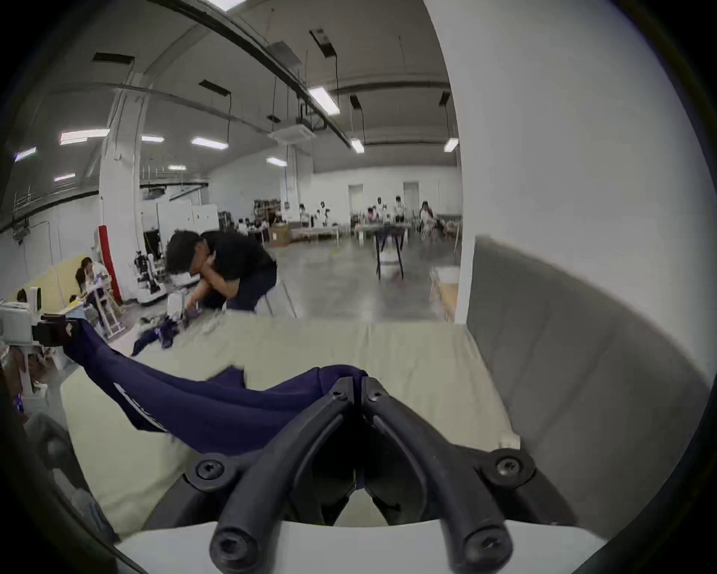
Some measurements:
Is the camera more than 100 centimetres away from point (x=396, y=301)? Yes
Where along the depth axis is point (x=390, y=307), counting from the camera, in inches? 80.8 inches
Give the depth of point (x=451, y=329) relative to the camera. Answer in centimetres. 74.3 centimetres
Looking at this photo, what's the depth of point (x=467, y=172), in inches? 32.7 inches
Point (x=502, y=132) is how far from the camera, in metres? 0.437 metres
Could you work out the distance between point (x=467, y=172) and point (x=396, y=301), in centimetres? 151.4 centimetres
